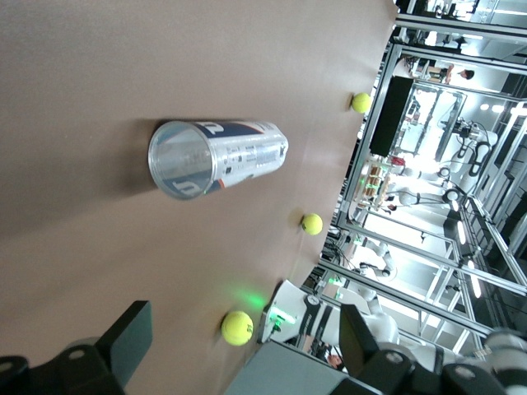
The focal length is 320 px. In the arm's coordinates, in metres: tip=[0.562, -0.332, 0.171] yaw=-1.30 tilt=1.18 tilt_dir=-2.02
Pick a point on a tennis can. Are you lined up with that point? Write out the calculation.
Tennis can: pixel (218, 157)
Where the gripper would land if it went straight down: (31, 211)
Error right in the picture ≈ 0.140 m
Error up in the picture ≈ -0.020 m, ignoring height (the point only appears above the landing spot because of the viewpoint)
Picture right, in the arm's axes = (cos(yaw), sin(yaw)) = (cos(-1.30), sin(-1.30)) = (0.267, -0.964)
Picture up, in the arm's axes = (-sin(yaw), cos(yaw)) = (0.964, 0.267)
Move = error right × picture right + error up × picture up = 0.140 × (0.267, -0.964) + (-0.020) × (0.964, 0.267) = (0.018, -0.140) m
Target = tip + move = (0.562, -0.332) + (0.018, -0.140) = (0.580, -0.472) m
Distance to move = √(0.018² + (-0.140)²) = 0.141 m
Lined up (within 0.02 m)? 0.141 ≥ 0.02, so no
